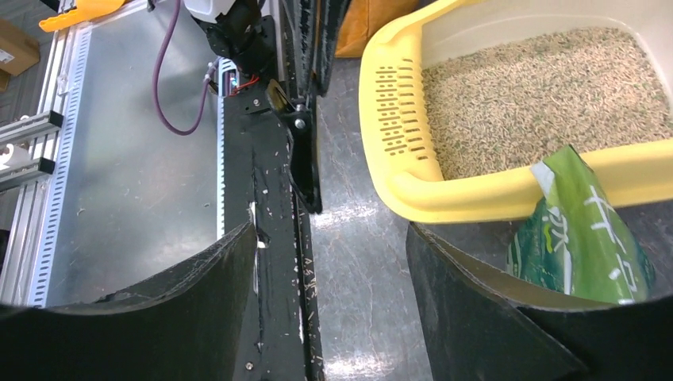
Please tell me the depth of the spot at <478, 178> as seen from the camera. (in metres) Return JSON.
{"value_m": 0.327}
In this picture, how far from the camera is the spot at <178, 198>, in metres? Return JSON.
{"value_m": 0.569}
Quick one: depth of the spot at <514, 365>, in metres? Return JSON.
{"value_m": 0.061}
Order the spot at <109, 304> and the spot at <107, 50> by distance to the camera: which is closest? Return JSON.
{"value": "spot at <109, 304>"}
Estimate depth: the spot at <417, 194>. (in metres) Return JSON.
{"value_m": 0.353}
How far does the spot at <417, 194> sit from the spot at <107, 50>, in metres? Return JSON.
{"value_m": 0.781}
quick q: the spot at <98, 287> under 0.43 m from the cam? Return JSON.
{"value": false}
